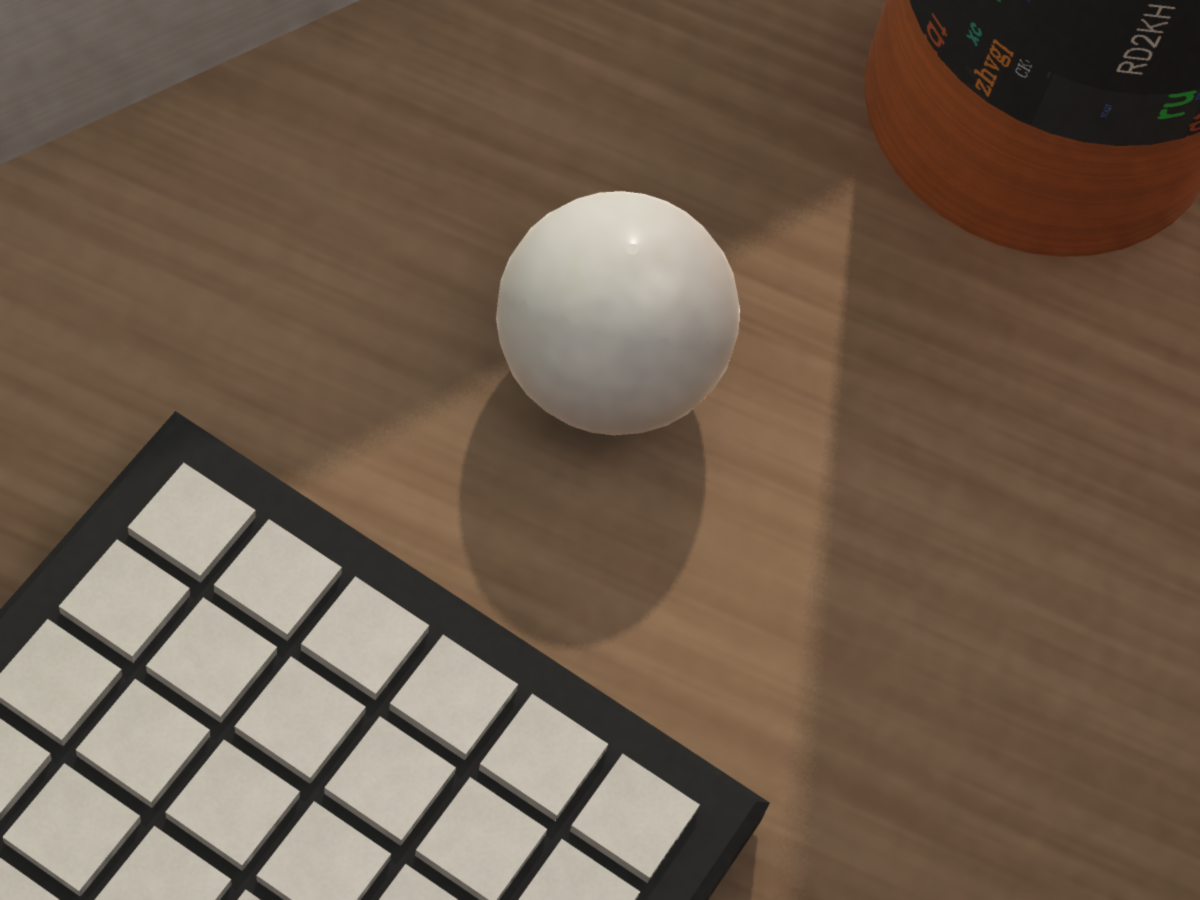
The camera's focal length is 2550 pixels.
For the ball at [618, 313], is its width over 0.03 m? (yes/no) yes
